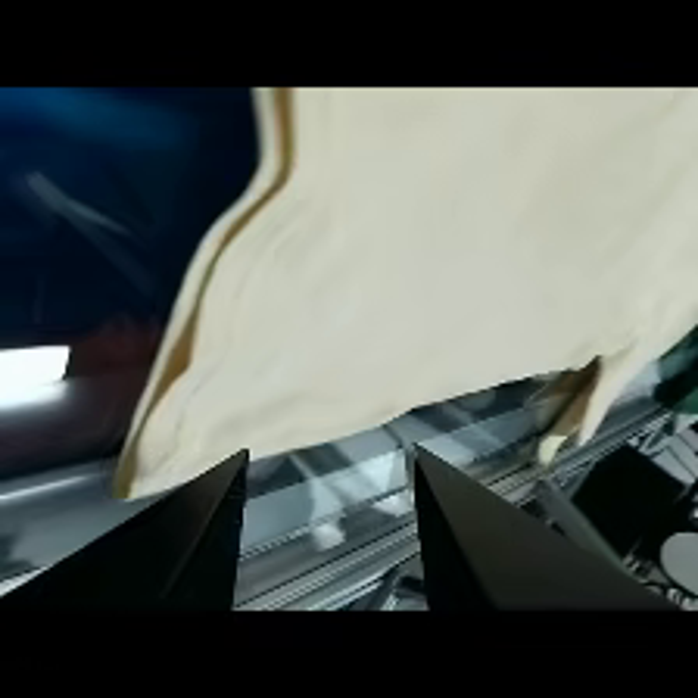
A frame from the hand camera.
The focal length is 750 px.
Seen from the camera, of point column 431, row 306 and point column 621, row 322 the further one is point column 621, row 322.
Between point column 450, row 119 and point column 581, row 465, the one lying at greater depth is point column 581, row 465.
The estimated depth of point column 422, row 425 from the camera is 0.40 m.
